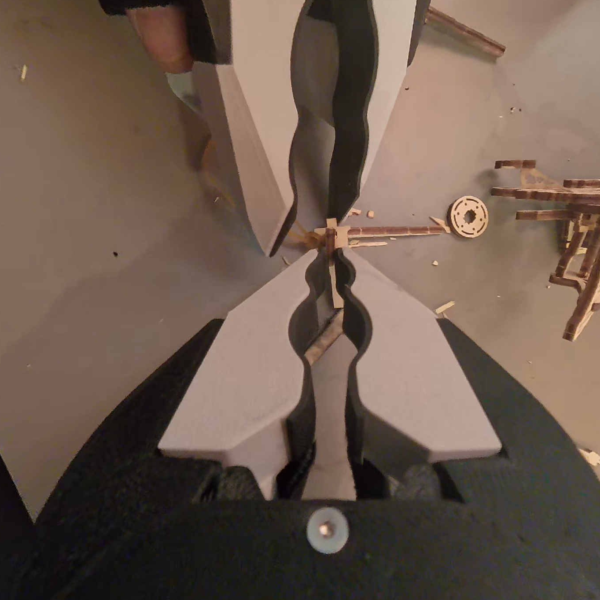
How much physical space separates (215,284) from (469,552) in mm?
129

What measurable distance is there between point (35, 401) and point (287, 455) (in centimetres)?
12.0

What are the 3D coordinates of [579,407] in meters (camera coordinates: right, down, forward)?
(0.152, 0.058, 0.180)

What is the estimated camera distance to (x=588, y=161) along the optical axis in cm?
18.0

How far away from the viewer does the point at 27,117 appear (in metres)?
0.144

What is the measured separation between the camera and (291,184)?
0.368 ft

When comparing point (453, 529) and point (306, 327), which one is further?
point (306, 327)

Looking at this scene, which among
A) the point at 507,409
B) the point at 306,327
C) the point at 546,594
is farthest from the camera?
the point at 306,327

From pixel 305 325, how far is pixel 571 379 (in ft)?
0.554

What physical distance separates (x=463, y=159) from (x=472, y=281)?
0.204 feet

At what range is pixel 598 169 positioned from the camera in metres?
0.181

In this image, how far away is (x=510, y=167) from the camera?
0.158 m

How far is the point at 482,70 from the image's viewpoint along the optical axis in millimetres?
170

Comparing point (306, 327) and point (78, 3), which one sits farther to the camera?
point (78, 3)

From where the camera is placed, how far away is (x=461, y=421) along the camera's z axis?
6.7 centimetres

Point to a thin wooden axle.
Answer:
(394, 230)

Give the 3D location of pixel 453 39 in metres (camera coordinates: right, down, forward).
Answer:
(0.079, -0.133, 0.168)

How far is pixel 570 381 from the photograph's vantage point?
7.07 inches
